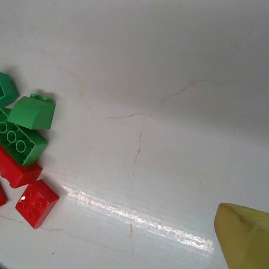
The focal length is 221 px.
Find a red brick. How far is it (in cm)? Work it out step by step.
Location: (37, 203)
Opposite edges: (24, 219), (47, 186)
Size in pixels = sqrt((47 - 24)^2 + (219 - 186)^2) = 40 px
Actual size: about 4.2 cm
Distance from the camera = focal length * actual size / size in pixels = 221 * 4.2 / 40 = 23.2 cm
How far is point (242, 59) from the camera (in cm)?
17.4
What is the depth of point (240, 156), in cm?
17.6
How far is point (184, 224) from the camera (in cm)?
19.3
